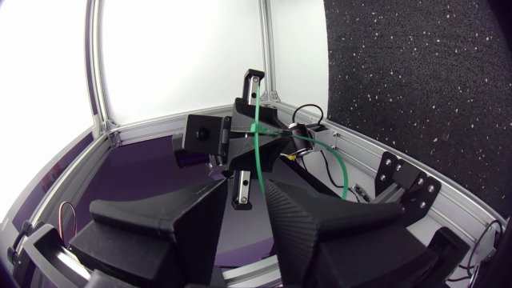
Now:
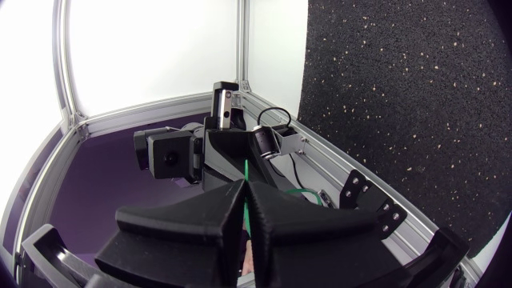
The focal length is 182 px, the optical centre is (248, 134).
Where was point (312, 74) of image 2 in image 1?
[336, 72]
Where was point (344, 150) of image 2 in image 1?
[374, 137]
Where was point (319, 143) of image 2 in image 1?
[350, 134]
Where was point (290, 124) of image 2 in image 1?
[321, 122]
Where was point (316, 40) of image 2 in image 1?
[336, 41]
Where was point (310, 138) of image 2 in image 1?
[341, 131]
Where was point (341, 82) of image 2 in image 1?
[362, 74]
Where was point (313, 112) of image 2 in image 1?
[341, 107]
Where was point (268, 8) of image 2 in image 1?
[289, 20]
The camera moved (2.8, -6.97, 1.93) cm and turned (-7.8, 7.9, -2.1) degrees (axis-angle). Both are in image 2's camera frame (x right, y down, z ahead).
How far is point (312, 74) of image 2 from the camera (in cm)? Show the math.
Match in image 1: (336, 72)
Lens distortion: too large to triangulate
Depth by eye ≈ 41.0 cm
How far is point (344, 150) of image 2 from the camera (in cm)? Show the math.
Match in image 1: (374, 137)
Lens distortion: too large to triangulate
Depth by eye ≈ 37.0 cm
